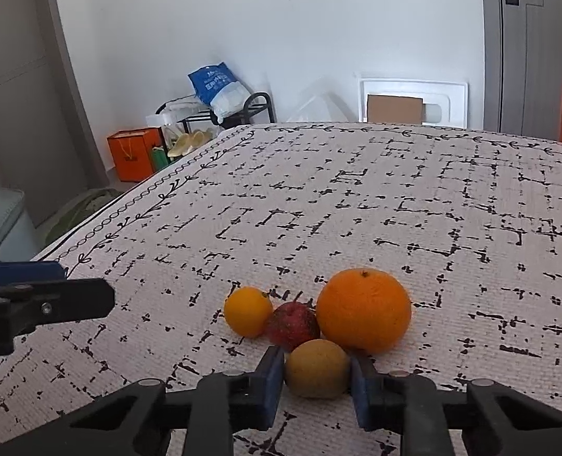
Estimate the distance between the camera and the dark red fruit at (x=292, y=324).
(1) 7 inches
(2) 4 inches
(1) 7 inches
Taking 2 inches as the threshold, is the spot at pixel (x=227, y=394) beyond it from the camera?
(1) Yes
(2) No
(1) Yes
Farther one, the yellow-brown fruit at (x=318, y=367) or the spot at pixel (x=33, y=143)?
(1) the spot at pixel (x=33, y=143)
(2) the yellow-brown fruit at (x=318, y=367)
(1) the spot at pixel (x=33, y=143)
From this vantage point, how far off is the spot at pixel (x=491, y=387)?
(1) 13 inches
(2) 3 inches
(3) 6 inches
(2) 3 inches
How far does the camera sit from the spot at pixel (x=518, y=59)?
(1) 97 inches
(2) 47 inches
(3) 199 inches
(2) 47 inches
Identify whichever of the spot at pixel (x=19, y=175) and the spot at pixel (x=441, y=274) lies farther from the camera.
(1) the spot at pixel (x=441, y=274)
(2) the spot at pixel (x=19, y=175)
(2) the spot at pixel (x=19, y=175)
